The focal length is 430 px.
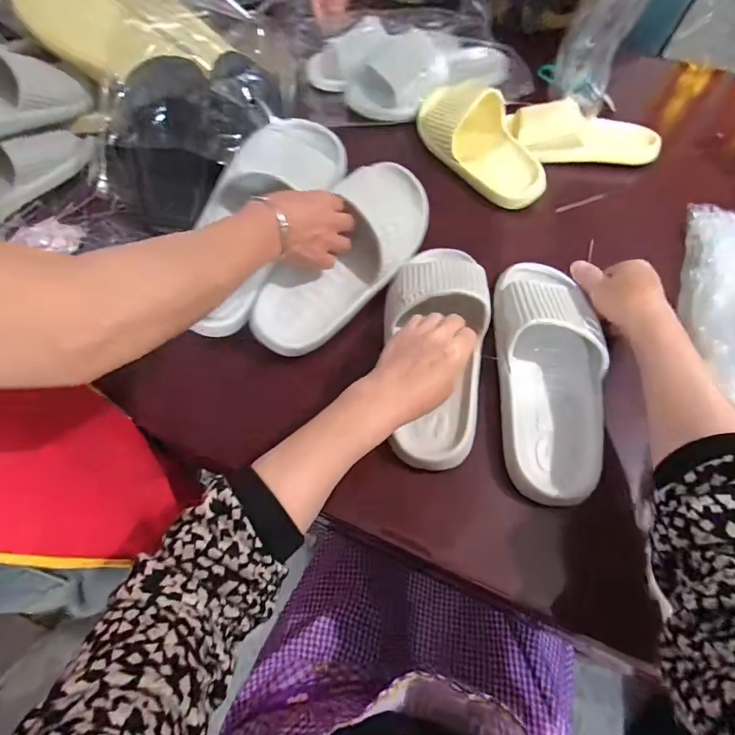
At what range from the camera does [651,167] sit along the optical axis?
0.666 m

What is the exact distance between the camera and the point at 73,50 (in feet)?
1.905

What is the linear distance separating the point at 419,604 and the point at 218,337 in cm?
43.0

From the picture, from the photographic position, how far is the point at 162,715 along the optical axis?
8.56 inches

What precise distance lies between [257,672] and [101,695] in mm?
356

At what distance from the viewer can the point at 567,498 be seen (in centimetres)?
39.0

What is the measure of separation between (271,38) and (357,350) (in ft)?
2.028

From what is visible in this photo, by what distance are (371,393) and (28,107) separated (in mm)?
613

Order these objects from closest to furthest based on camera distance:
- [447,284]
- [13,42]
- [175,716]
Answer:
[175,716] < [447,284] < [13,42]

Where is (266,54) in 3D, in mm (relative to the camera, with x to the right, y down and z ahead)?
(-167, -518, 711)

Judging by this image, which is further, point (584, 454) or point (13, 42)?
point (13, 42)

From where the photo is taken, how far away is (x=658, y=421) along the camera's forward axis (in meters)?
0.365

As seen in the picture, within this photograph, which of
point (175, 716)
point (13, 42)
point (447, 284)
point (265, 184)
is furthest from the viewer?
point (13, 42)

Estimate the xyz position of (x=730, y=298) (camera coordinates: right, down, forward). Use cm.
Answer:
(41.4, -7.8, 49.0)

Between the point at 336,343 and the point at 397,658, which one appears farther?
the point at 397,658

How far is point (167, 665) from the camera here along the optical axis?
0.780ft

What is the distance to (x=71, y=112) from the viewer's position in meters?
0.613

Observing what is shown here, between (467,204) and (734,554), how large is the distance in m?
0.514

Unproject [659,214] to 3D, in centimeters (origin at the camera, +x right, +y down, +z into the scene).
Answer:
(46.1, -24.2, 67.9)

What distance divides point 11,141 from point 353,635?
766mm

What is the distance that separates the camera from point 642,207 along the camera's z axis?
2.254ft

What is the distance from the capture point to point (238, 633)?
1.025 feet

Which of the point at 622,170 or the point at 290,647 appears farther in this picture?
the point at 622,170
